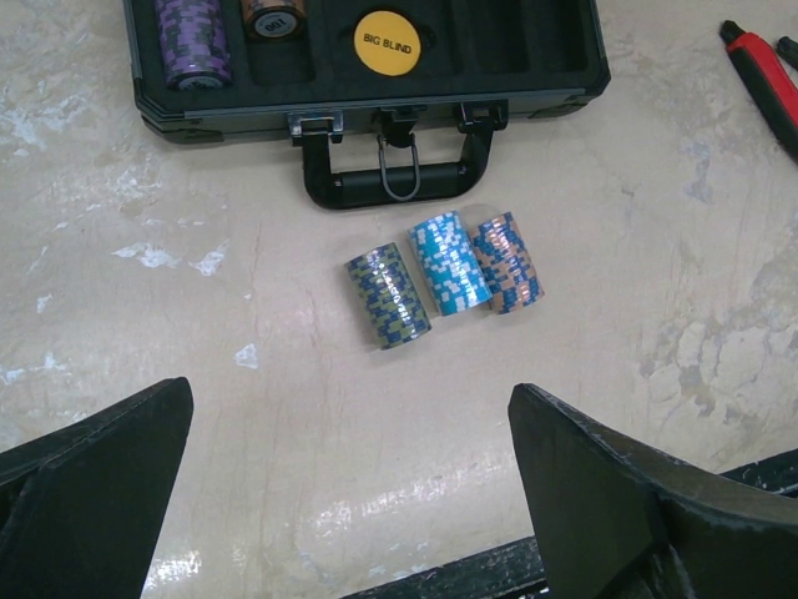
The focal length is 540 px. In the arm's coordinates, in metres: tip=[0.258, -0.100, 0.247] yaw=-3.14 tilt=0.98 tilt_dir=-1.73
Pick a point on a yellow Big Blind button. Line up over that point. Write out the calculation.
Yellow Big Blind button: pixel (385, 34)
Where the gripper would land: (283, 375)
Gap right in the picture: about 0.060 m
Gap up in the picture: about 0.238 m
Picture right, in the arm's axes = (cos(yaw), sin(yaw)) = (cos(-3.14), sin(-3.14)) = (-1.000, -0.002)
Picture up, in the arm's axes = (-sin(yaw), cos(yaw)) = (0.002, -1.000)
Move = gap right * picture right + gap up * picture up = 0.060 * (-1.000, -0.002) + 0.238 * (0.002, -1.000) = (-0.060, -0.238) m
Goal = tip + move = (0.258, -0.100) + (-0.060, -0.238) = (0.198, -0.338) m
Length of the move = sqrt((-0.060)^2 + (-0.238)^2) = 0.245 m
Lined up before moving (within 0.02 m)? 0.245 >= 0.02, so no
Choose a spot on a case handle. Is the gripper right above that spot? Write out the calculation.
Case handle: pixel (341, 190)
Where the gripper would land: (283, 375)
Gap right in the picture: about 0.033 m
Gap up in the picture: about 0.128 m
Picture right, in the arm's axes = (cos(yaw), sin(yaw)) = (cos(-3.14), sin(-3.14)) = (-1.000, -0.002)
Picture up, in the arm's axes = (-sin(yaw), cos(yaw)) = (0.002, -1.000)
Move = gap right * picture right + gap up * picture up = 0.033 * (-1.000, -0.002) + 0.128 * (0.002, -1.000) = (-0.033, -0.128) m
Goal = tip + move = (0.258, -0.100) + (-0.033, -0.128) = (0.225, -0.228) m
Length of the move = sqrt((-0.033)^2 + (-0.128)^2) = 0.132 m
Lined up (within 0.02 m)? 0.132 >= 0.02, so no
